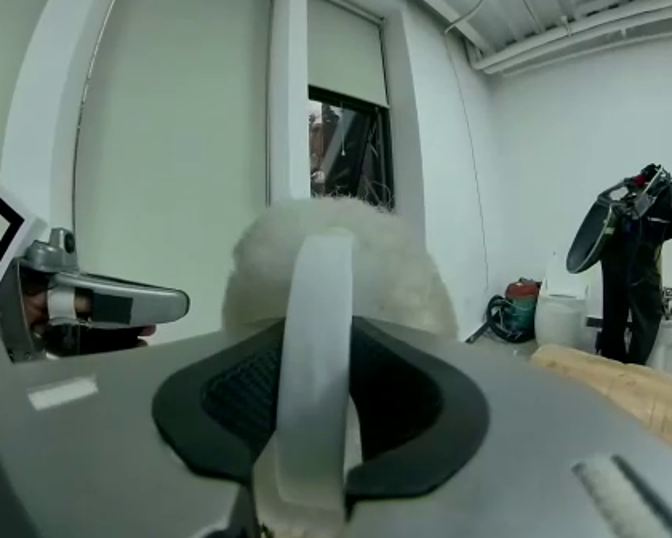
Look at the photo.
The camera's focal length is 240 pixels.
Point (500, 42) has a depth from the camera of 144.2 centimeters.
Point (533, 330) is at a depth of 184.5 centimeters.
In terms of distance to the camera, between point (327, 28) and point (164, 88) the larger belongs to point (327, 28).
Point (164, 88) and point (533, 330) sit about 298.4 centimeters from each other.
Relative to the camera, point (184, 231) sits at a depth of 83.4 centimeters.
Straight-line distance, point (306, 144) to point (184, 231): 58.9 centimeters.
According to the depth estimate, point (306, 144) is 85.1 centimeters from the camera.
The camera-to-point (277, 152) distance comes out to 88.7 centimeters.
